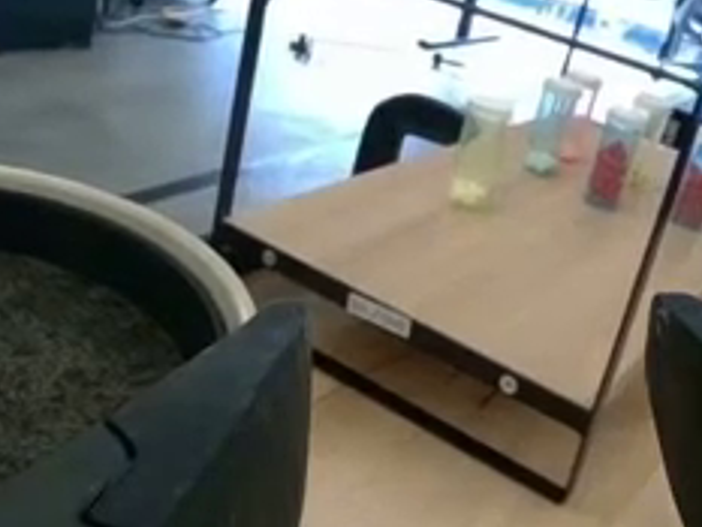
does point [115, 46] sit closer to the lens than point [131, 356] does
No
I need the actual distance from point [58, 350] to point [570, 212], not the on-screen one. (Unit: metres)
Roughly 0.401 m
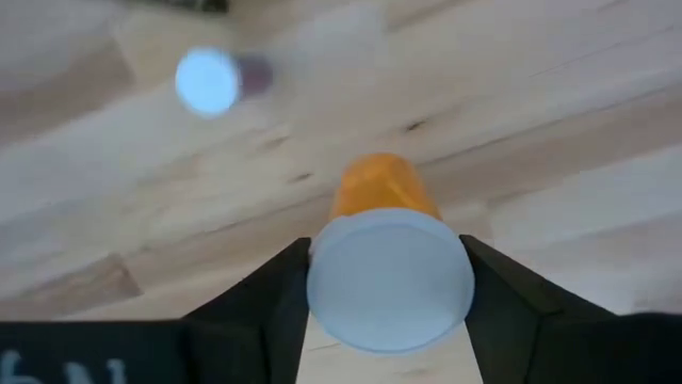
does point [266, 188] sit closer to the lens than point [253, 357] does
No
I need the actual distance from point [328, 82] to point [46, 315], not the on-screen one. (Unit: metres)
Roughly 0.300 m
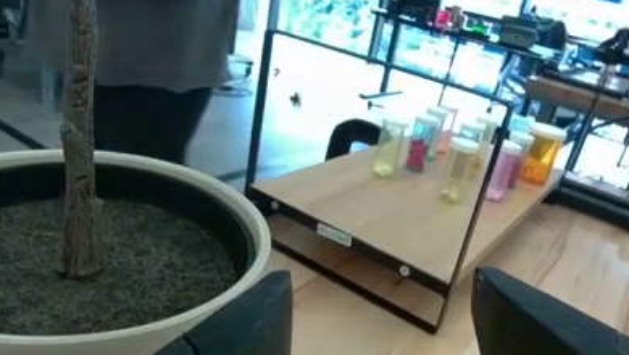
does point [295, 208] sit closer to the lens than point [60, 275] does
No
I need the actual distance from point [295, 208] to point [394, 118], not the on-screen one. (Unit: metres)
Roughly 0.159 m
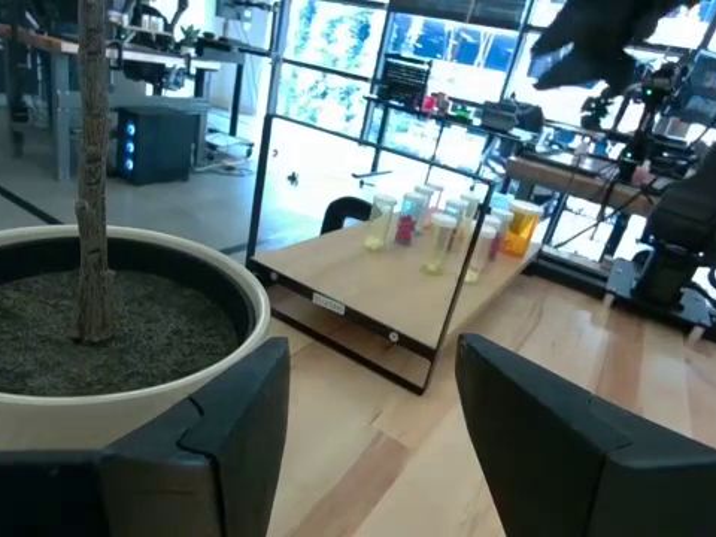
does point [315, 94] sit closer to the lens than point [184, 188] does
No
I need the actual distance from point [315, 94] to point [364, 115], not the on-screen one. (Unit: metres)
Roughly 0.448 m
